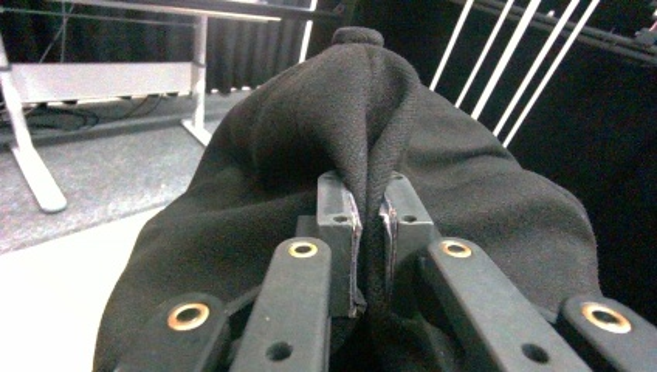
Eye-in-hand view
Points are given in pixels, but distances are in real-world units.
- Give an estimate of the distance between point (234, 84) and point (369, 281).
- around 2.30 metres
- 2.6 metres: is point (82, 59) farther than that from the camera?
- no
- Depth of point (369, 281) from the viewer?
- around 0.09 metres
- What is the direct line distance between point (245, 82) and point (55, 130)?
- around 1.11 metres
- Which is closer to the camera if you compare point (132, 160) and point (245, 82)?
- point (132, 160)
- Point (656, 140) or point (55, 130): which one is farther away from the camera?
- point (55, 130)
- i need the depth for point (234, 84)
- around 2.19 metres
